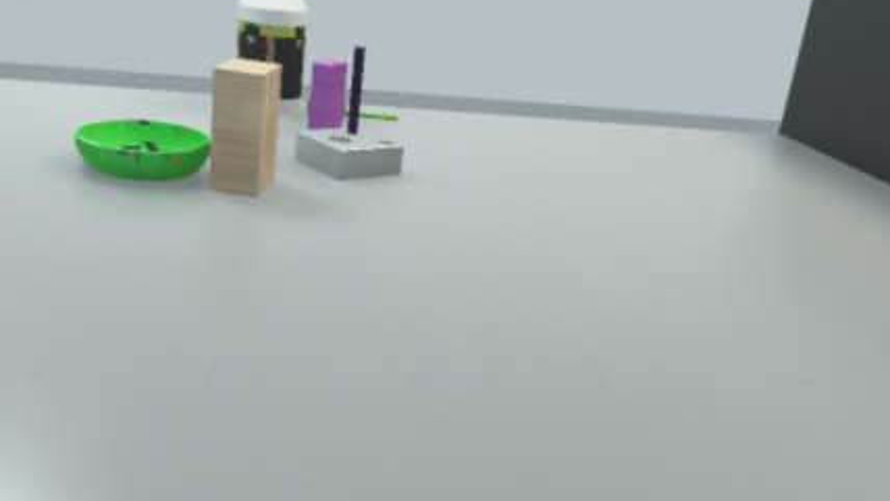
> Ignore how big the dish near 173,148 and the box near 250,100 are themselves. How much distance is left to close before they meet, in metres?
0.011 m.
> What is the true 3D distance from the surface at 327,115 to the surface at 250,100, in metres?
0.231 m.
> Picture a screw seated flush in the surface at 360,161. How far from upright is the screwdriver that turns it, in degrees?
89 deg.
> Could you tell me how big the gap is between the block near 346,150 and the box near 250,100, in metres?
0.050 m.
